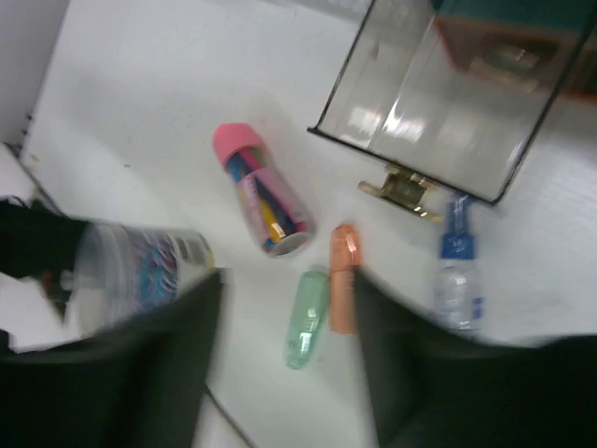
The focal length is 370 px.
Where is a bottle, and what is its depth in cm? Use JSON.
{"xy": [276, 217], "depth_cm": 29.2}
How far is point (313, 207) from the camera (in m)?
0.317
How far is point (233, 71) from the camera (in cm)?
37.7
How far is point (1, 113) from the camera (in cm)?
69.5
